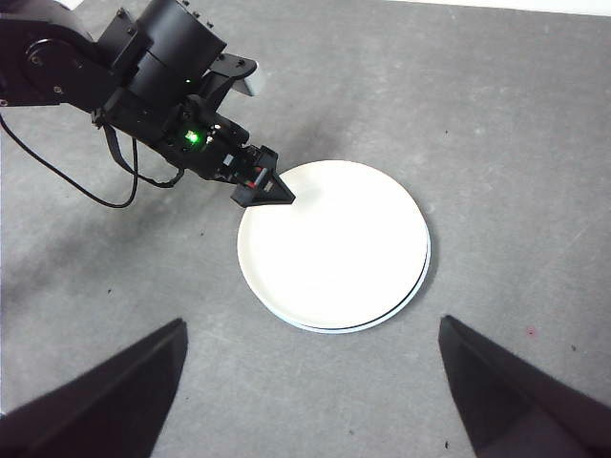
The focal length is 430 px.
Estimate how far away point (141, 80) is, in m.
0.333
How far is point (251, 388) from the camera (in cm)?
41.9
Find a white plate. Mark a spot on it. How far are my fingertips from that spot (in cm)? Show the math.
Where the fingertips would meet: at (316, 331), depth ~ 12.3 cm
White plate: at (331, 260), depth ~ 47.8 cm
Forward = object depth - fingertip depth = 47.8 - 12.3 = 35.5 cm
Right of the fingertips ~ 2.0 cm
Down from the fingertips ~ 0.6 cm
Total distance = sqrt(forward**2 + right**2 + down**2) = sqrt(35.5**2 + 2.0**2 + 0.6**2) = 35.6 cm
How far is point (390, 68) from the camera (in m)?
0.644
